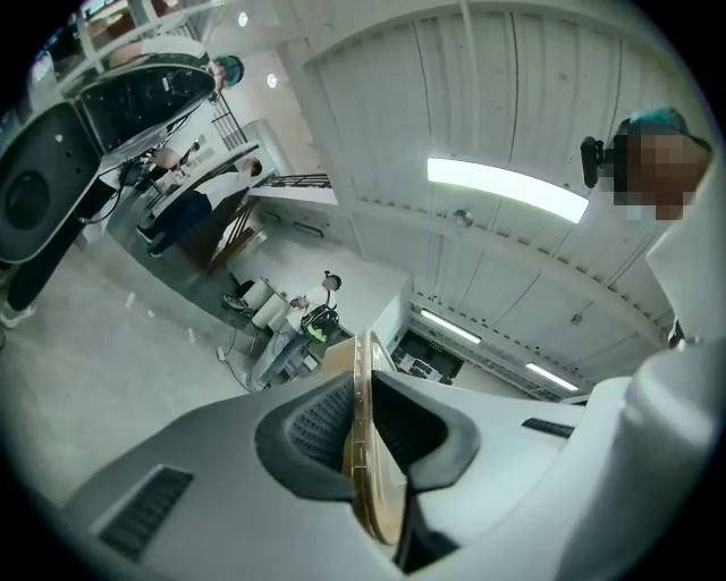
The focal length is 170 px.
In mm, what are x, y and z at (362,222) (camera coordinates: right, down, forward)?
(14, -1168, 3009)

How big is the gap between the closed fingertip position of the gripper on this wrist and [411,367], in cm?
550.8

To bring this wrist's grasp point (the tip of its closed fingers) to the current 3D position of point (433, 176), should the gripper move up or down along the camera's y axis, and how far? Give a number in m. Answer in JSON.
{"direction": "up", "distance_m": 0.973}

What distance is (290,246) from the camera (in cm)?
467.9

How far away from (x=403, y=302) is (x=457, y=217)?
94.51 inches

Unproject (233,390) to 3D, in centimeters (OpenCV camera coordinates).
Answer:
(-131.8, 106.5, 136.9)

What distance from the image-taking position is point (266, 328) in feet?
10.834

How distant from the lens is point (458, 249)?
2179 mm

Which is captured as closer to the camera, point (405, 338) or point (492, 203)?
point (492, 203)

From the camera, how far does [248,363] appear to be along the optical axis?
2.115m

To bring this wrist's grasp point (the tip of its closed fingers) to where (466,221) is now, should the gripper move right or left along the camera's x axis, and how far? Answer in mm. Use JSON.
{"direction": "right", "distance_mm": 947}

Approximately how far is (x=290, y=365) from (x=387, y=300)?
6.548ft

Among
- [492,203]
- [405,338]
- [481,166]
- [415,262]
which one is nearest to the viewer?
[481,166]

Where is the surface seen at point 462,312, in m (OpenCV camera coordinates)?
(2.086, 0.525, 3.264)

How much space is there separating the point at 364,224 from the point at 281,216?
364.3cm

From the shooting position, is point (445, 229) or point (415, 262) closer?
point (445, 229)

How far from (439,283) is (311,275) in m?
2.731

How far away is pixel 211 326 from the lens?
1716 mm

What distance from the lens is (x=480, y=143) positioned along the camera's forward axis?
1057 mm

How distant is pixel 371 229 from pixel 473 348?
389.6 centimetres

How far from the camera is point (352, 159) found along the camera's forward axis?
6.831 feet

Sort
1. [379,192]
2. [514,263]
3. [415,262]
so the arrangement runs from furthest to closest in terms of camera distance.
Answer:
[415,262] → [379,192] → [514,263]

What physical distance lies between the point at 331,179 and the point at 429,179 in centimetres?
158.4

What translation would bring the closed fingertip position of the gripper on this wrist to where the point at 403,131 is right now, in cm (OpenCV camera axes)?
(42.2, -167.1, 128.3)

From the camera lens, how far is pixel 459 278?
259.5 centimetres

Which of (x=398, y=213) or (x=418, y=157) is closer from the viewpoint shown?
(x=418, y=157)

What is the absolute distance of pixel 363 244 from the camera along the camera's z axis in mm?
3359
